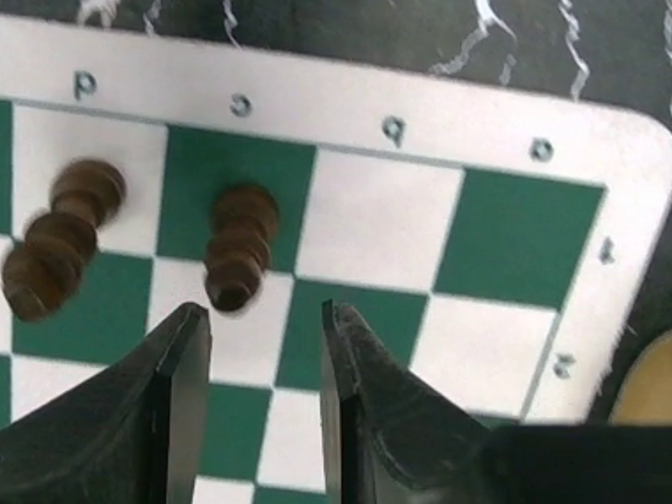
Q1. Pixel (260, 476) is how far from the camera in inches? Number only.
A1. 9.2

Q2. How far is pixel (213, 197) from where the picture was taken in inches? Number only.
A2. 7.6

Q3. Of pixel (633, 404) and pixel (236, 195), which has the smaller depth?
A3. pixel (236, 195)

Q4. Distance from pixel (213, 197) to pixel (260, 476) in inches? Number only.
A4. 3.6

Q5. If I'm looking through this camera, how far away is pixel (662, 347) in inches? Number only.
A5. 8.5

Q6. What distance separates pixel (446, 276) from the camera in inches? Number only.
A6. 8.1

